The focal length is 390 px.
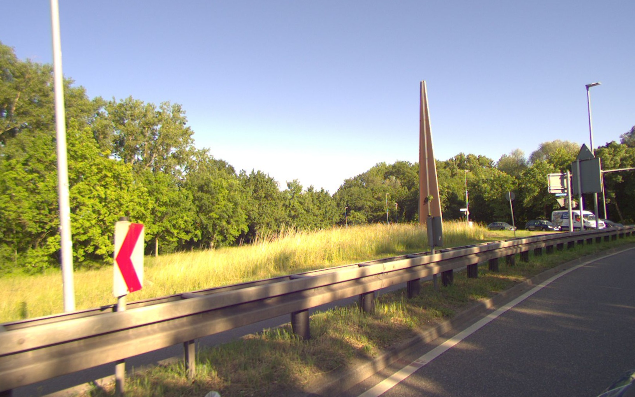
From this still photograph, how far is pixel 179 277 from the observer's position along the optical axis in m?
10.7

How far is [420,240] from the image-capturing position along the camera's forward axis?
18887 millimetres

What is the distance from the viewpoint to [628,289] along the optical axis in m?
7.61

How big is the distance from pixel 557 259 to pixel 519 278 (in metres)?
3.96

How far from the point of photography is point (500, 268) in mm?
9162

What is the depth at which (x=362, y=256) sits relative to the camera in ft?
48.2

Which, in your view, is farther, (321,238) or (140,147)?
(140,147)

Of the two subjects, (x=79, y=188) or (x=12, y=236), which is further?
(x=12, y=236)

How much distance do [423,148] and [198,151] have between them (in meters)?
57.2

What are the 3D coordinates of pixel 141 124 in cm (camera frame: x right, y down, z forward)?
(-3258, -1315, 6998)

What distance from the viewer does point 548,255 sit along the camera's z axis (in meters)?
11.2

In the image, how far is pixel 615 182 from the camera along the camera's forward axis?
62.4 meters

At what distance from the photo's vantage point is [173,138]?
70.0m

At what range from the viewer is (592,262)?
11.7 m

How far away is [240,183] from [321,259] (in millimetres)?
54521

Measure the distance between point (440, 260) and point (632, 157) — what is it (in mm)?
71573

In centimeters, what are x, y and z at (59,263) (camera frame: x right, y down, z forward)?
(-2976, 722, 4287)

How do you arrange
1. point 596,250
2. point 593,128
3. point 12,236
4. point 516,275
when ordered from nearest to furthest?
1. point 516,275
2. point 596,250
3. point 593,128
4. point 12,236

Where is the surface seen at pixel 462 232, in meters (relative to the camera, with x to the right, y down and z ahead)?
(8.05, 1.85, 22.00)

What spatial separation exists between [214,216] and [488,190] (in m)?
51.8

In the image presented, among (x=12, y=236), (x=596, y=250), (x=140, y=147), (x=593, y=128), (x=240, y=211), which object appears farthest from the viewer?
(x=140, y=147)

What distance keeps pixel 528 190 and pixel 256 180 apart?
4816 cm

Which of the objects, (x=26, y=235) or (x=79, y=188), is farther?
(x=26, y=235)
